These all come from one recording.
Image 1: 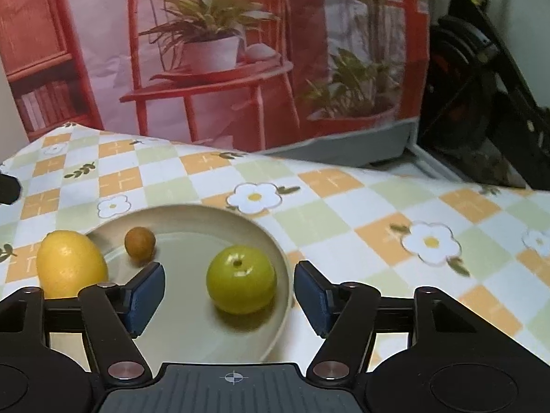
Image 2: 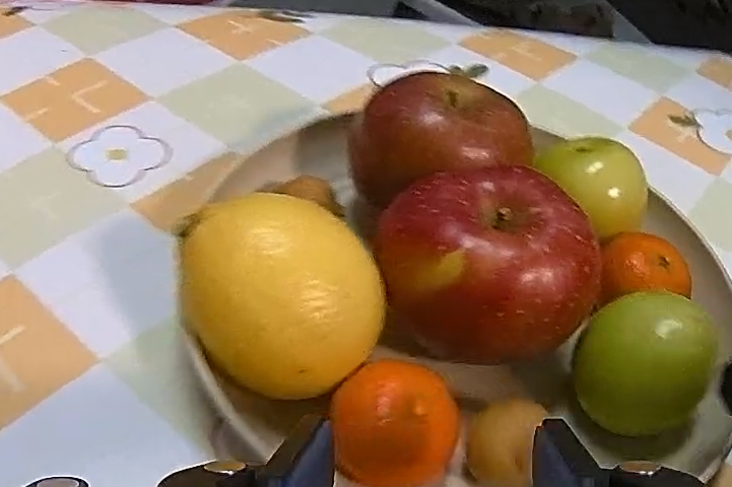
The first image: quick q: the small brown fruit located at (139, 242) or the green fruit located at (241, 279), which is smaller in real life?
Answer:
The small brown fruit.
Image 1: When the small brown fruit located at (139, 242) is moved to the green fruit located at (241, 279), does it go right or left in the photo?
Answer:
Right.
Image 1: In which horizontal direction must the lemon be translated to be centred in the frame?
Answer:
Right.
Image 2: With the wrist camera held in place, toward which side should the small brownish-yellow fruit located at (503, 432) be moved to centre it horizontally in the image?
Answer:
Left.
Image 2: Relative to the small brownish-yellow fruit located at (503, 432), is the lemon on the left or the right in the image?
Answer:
Left.
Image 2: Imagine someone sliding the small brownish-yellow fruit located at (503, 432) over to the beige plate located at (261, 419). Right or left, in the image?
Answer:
Left.
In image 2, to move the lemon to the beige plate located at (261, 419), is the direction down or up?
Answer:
Down.
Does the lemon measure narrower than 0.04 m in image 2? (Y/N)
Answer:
N.
